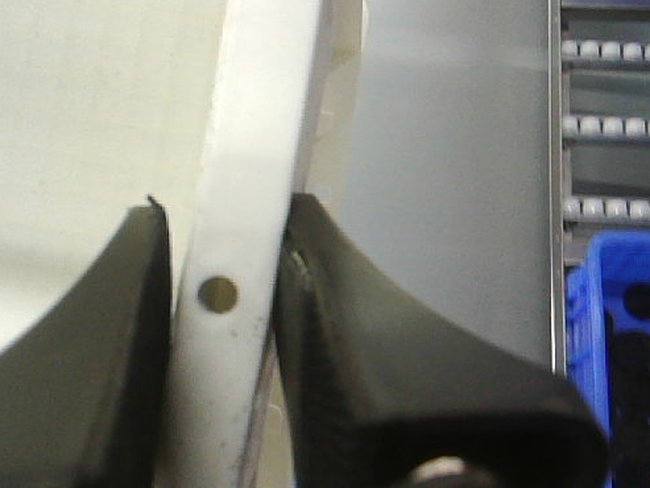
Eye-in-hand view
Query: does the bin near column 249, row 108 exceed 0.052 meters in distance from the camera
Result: yes
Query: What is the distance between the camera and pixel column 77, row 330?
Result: about 0.076 meters
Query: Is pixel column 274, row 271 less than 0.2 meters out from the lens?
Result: yes
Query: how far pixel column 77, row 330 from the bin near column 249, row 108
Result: about 0.046 meters
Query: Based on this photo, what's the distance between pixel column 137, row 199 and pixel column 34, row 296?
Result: about 0.067 meters
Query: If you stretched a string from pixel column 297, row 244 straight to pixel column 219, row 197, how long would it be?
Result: about 0.015 meters
